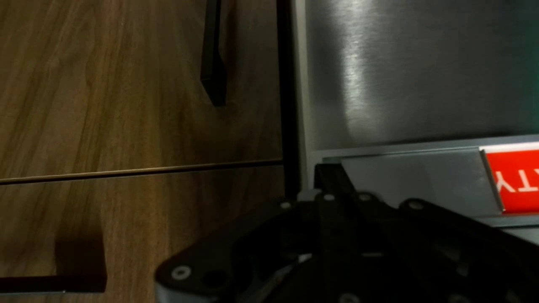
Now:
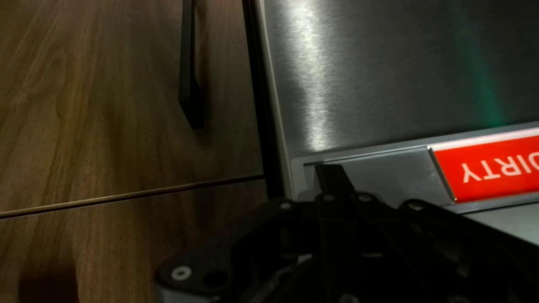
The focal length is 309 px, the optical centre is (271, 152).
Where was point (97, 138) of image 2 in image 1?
[123, 109]
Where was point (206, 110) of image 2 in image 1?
[230, 86]
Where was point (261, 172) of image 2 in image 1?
[280, 158]
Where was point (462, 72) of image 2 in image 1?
[515, 61]
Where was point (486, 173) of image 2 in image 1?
[521, 184]
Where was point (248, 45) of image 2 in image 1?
[278, 14]
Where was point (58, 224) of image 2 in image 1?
[88, 192]
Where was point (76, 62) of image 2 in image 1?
[104, 26]
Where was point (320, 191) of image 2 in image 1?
on the gripper
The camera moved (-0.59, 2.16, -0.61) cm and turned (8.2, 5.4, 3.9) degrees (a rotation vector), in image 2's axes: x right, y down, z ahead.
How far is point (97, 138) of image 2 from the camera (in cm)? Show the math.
Match in image 1: (123, 109)
Lens distortion: small
Without the rotation = (123, 109) rotated by (-8.2, -5.4, -3.9) degrees = (85, 164)
Disparity in y = 164 − 138 = 26 px
Pixels from centre = 164 − 152 = 12 px
Depth = (focal length × move down − pixels from centre × move ahead) ÷ disparity = (309 × 2.16 − 12 × (-0.61)) ÷ 26 = (667.44 − (-7.32)) ÷ 26 = 674.76 ÷ 26 = 26.0 cm
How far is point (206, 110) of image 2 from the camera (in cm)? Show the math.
Match in image 1: (230, 86)
Lens distortion: small
Without the rotation = (230, 86) rotated by (-8.2, -5.4, -3.9) degrees = (198, 134)
Disparity in y = 134 − 110 = 24 px
Pixels from centre = 134 − 152 = -18 px
Depth = (focal length × move down − pixels from centre × move ahead) ÷ disparity = (309 × 2.16 − (-18) × (-0.61)) ÷ 24 = (667.44 − 10.98) ÷ 24 = 656.46 ÷ 24 = 27.4 cm
